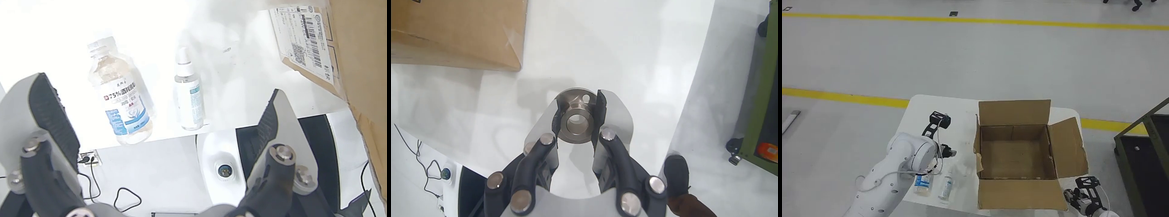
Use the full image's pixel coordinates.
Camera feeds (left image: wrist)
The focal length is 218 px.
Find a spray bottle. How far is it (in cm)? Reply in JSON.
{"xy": [188, 100], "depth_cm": 34.9}
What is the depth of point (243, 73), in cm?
36.3
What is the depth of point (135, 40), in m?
0.363
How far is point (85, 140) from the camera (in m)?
0.443
